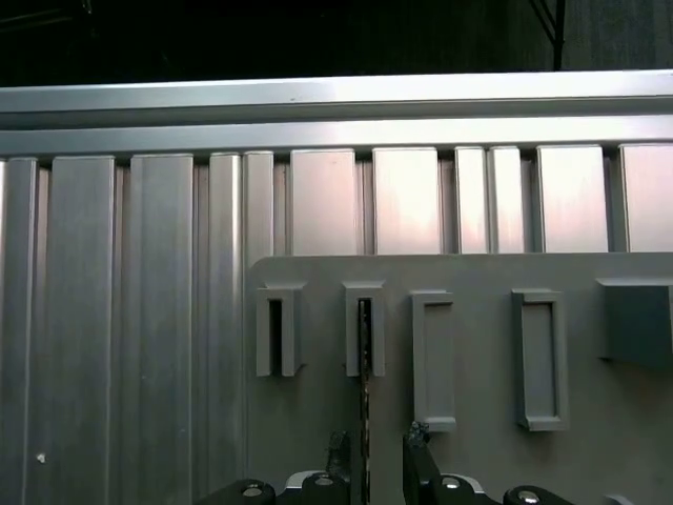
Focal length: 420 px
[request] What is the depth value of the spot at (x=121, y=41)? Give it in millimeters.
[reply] About 1023 mm.
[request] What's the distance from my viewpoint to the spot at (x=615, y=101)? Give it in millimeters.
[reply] About 201 mm.
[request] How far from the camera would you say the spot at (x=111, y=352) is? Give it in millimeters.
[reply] About 197 mm.
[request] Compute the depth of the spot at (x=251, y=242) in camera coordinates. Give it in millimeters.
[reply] About 199 mm.
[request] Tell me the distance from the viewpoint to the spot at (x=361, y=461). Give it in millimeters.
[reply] About 184 mm.
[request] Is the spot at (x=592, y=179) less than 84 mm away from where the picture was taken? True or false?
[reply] False.
